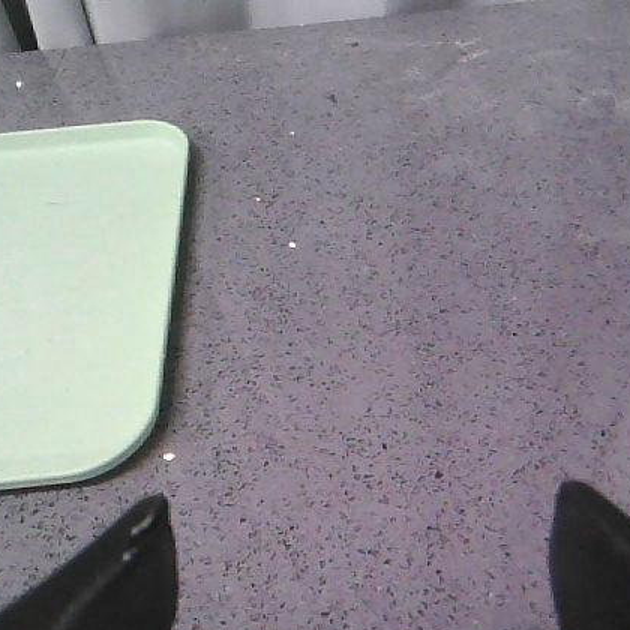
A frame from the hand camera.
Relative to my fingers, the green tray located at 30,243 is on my left.
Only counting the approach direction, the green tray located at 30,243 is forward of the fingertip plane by 31.5 cm.
